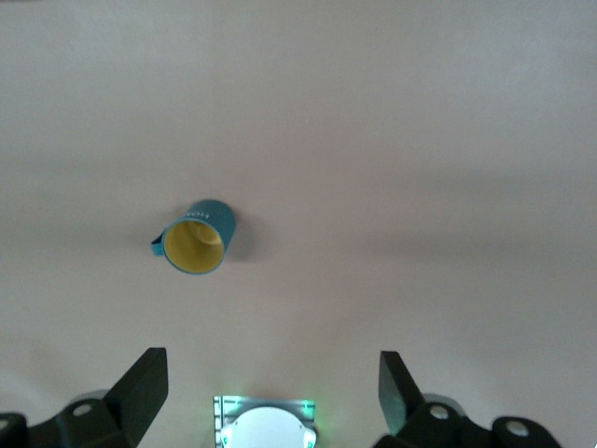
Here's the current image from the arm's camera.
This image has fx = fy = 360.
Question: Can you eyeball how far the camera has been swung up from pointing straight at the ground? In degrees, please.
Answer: 21°.

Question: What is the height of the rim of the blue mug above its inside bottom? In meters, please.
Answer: 0.091 meters.

